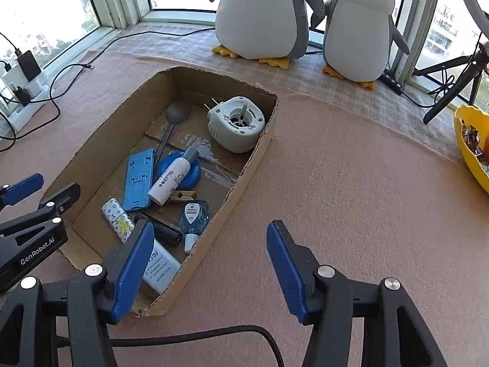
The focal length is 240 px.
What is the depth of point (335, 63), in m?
0.344
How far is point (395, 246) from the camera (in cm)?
19.7
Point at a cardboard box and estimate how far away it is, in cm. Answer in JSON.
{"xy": [136, 126], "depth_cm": 30.4}
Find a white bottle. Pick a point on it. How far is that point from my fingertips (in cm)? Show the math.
Where the fingertips would meet: at (211, 228), depth ~ 12.9 cm
White bottle: at (179, 167), depth ~ 24.7 cm
Ahead = object depth - fingertip depth = 24.7 - 12.9 = 11.8 cm
Right of the fingertips ~ -3.2 cm
Down from the fingertips ~ -3.2 cm
Straight-line distance = sqrt(ahead**2 + right**2 + down**2) = sqrt(11.8**2 + (-3.2)**2 + (-3.2)**2) = 12.6 cm
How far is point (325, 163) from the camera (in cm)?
26.9
